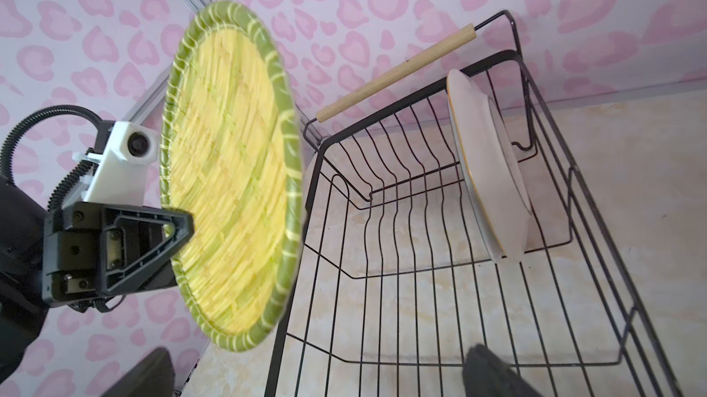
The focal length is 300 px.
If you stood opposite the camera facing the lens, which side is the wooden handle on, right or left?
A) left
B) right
A) left
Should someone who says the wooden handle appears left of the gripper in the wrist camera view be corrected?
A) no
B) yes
B) yes
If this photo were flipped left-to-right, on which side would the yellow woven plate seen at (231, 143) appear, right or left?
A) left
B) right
B) right
